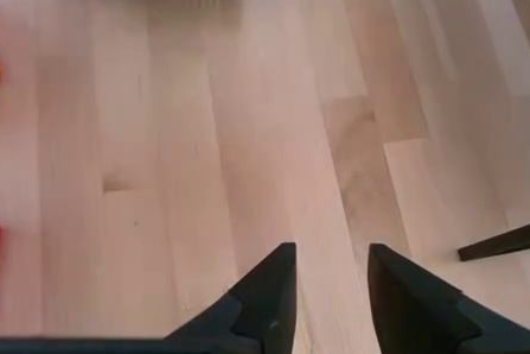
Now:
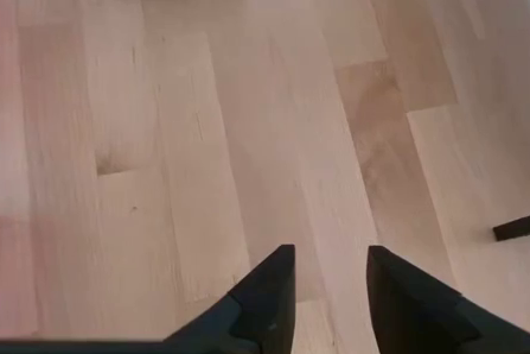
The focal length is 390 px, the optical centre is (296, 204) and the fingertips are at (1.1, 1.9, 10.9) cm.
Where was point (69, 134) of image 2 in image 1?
[78, 155]
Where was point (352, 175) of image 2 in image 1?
[333, 198]
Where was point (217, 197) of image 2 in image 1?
[210, 216]
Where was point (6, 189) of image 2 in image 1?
[18, 203]
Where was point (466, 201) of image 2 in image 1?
[434, 224]
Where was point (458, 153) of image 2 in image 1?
[428, 182]
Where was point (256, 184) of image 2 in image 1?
[246, 205]
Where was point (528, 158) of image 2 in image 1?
[490, 187]
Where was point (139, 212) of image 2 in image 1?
[139, 227]
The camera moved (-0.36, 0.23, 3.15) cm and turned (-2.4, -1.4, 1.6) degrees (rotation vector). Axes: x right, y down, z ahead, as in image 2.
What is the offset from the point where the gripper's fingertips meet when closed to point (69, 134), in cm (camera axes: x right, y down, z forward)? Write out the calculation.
Same point in image 1: (78, 155)
Lens distortion: small
With the camera's turn undone = (78, 155) rotated by (2.4, 1.4, -1.6) degrees = (88, 145)
Shift in x = 88 - 69 = 19 px
Pixels from centre = 88 - 296 = -208 px
Depth = (focal length * move right - pixels from centre * move ahead) / shift = (390 * (-0.36) - (-208) * 3.15) / 19 = (-140.4 - (-655.2)) / 19 = 514.8 / 19 = 27.1 cm
Right of the camera: about -16.0 cm
Down from the camera: about -4.9 cm
Offset = (right, down, depth) - fingertips = (-16.0, -4.9, 27.1) - (1.1, 1.9, 10.9) = (-17.1, -6.8, 16.2) cm
Would the fingertips close on that exact spot? no
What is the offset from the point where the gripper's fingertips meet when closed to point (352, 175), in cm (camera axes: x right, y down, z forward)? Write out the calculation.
Same point in image 1: (333, 198)
Lens distortion: small
With the camera's turn undone = (333, 198) rotated by (2.4, 1.4, -1.6) degrees = (342, 180)
Shift in x = 342 - 352 = -10 px
Pixels from centre = 342 - 296 = 46 px
Depth = (focal length * move right - pixels from centre * move ahead) / shift = (390 * (-0.36) - 46 * 3.15) / (-10) = (-140.4 - 144.9) / (-10) = -285.3 / (-10) = 28.5 cm
Right of the camera = (x - centre x) * depth / focal length = (352 - 296) * 28.5 / 390 = 4.1 cm
Down from the camera = (y - centre y) * depth / focal length = (175 - 204) * 28.5 / 390 = -2.1 cm
Offset = (right, down, depth) - fingertips = (4.1, -2.1, 28.5) - (1.1, 1.9, 10.9) = (3.0, -4.0, 17.6) cm
Would the fingertips close on that exact spot? no
